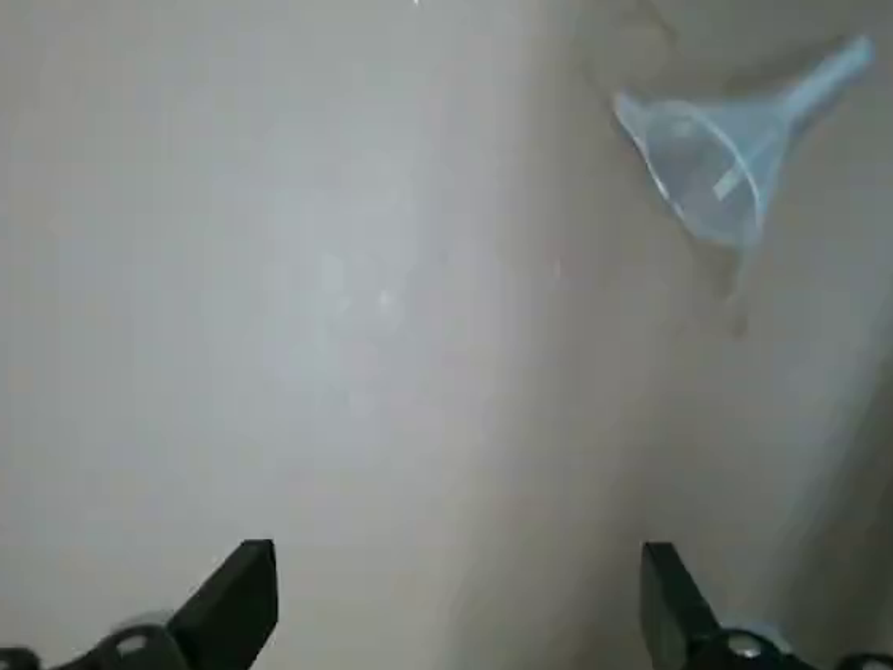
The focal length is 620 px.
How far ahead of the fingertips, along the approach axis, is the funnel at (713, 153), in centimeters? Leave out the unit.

23.8

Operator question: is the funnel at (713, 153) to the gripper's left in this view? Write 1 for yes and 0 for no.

0

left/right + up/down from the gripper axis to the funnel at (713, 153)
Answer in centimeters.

right: 13.6, then up: 14.0

